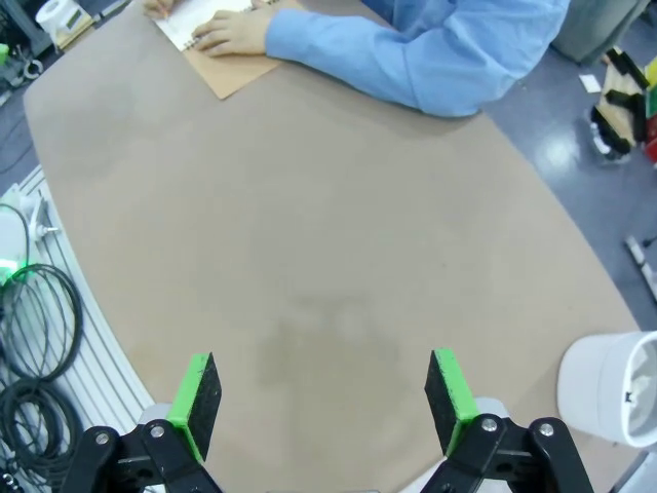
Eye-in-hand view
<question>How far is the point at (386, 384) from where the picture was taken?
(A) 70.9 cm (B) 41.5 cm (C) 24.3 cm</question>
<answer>B</answer>
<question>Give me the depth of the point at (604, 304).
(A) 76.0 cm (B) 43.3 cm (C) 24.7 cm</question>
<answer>B</answer>
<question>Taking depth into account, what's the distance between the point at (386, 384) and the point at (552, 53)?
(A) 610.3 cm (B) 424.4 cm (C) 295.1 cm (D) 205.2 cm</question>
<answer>D</answer>
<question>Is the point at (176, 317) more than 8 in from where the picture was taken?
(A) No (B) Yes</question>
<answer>B</answer>
